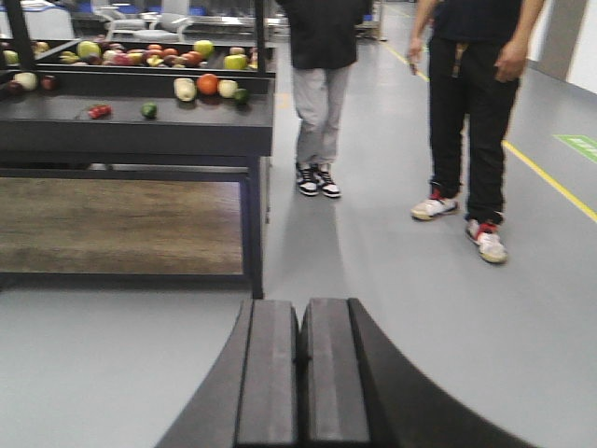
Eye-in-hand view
> Which one is more in the foreground, the spot at (x=113, y=208) or the spot at (x=446, y=35)? Format: JSON
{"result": "spot at (x=113, y=208)"}
> Which one is more in the foreground, the spot at (x=263, y=342) or the spot at (x=325, y=205)? Format: JSON
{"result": "spot at (x=263, y=342)"}
> Which one is more in the foreground, the spot at (x=509, y=101) or the spot at (x=511, y=371)? Format: JSON
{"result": "spot at (x=511, y=371)"}
> The spot at (x=375, y=234) is how far from the camera? Report lengths in m. Roughly is fine. Format: JSON
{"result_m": 2.3}
> Can you measure the spot at (x=263, y=342) to the spot at (x=325, y=205)? Report lengths in m. Roughly is fine. Format: JSON
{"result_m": 2.4}
